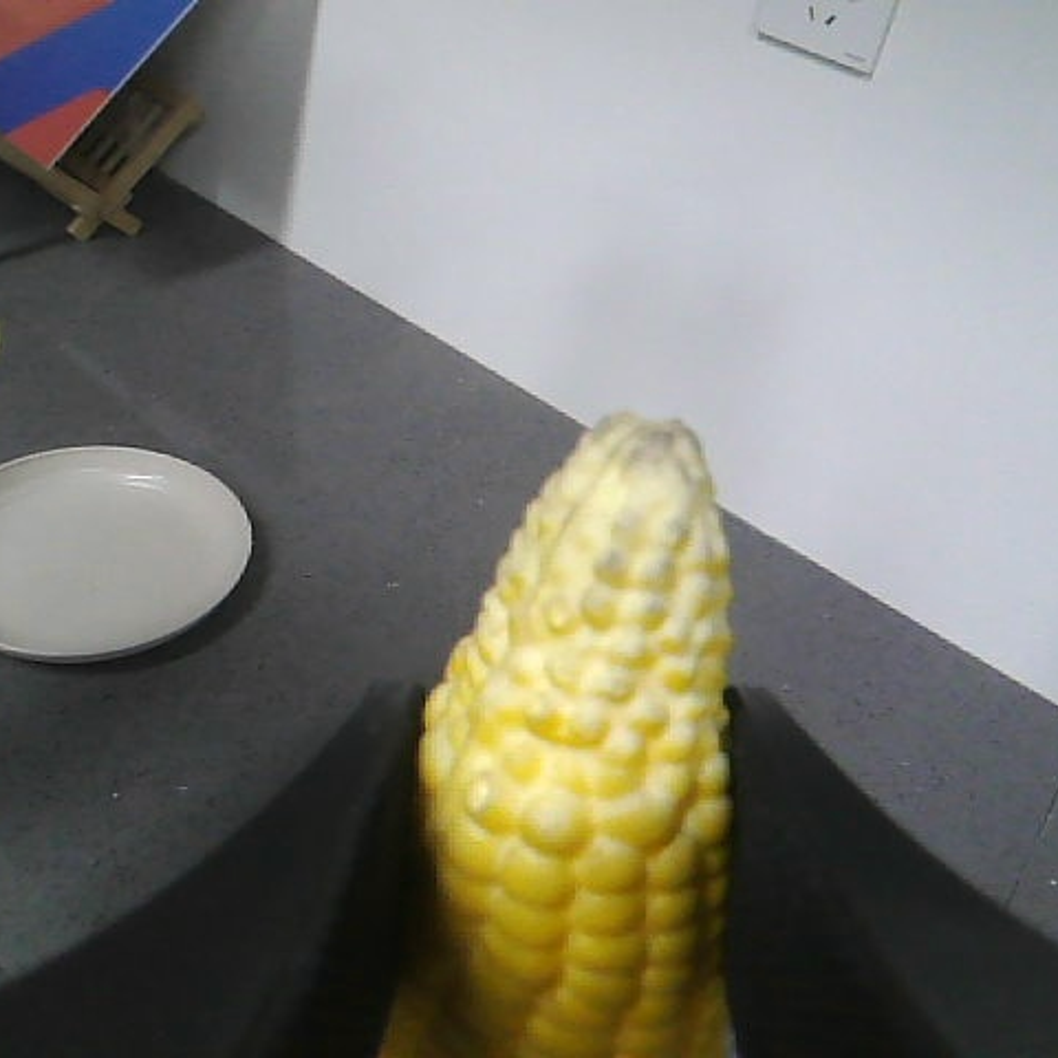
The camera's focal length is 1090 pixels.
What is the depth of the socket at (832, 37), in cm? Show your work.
Real span ≈ 8.2 cm
Endpoints: (765, 37), (884, 37)
Apparent span = 884 - 765 = 119 px
Distance from the camera = focal length · real span / apparent span = 1090 · 8.2 / 119 = 75.1 cm
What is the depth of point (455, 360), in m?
1.022
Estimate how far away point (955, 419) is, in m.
0.779
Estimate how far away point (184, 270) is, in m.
1.047
